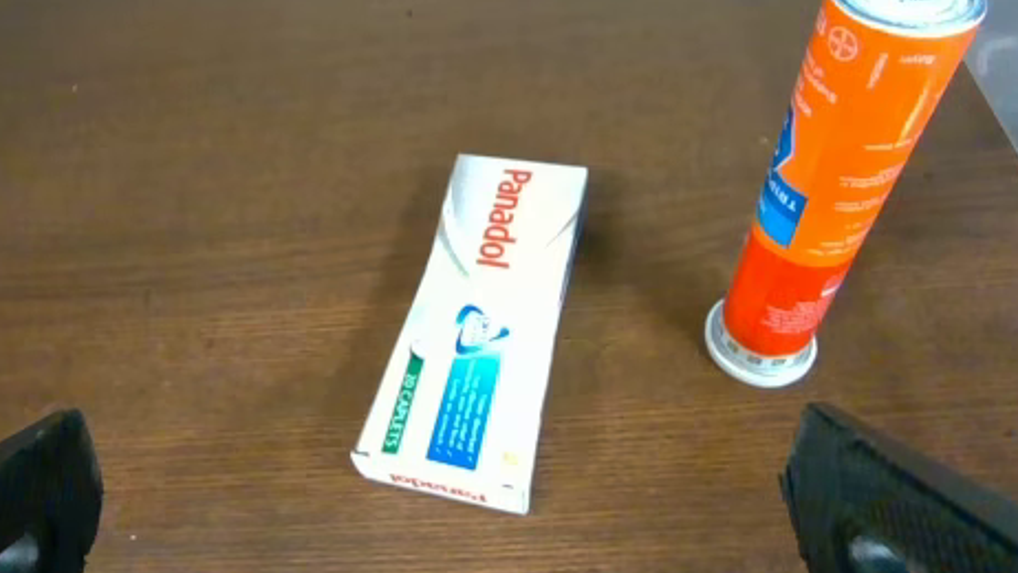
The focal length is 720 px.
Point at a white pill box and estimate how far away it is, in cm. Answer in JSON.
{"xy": [450, 435], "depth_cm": 20.3}
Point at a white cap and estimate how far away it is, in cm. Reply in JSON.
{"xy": [767, 371], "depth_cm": 22.6}
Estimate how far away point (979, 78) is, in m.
0.304
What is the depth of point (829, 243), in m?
0.180
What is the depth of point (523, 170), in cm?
26.9
